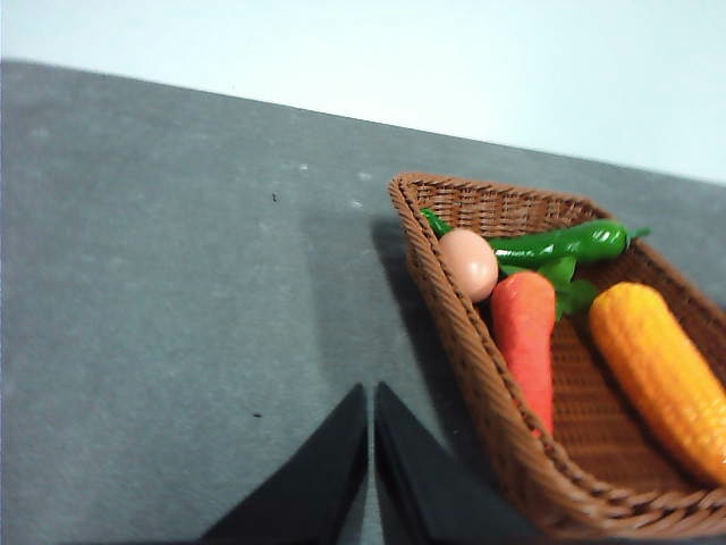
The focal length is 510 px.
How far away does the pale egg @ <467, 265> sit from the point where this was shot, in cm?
about 35.0 cm
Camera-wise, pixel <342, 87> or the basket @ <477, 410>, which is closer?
the basket @ <477, 410>
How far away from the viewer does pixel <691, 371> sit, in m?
about 0.287 m
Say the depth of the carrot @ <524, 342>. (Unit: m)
about 0.300 m
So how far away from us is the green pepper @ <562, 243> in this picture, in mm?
about 404 mm
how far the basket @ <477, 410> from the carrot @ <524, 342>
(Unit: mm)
about 59 mm
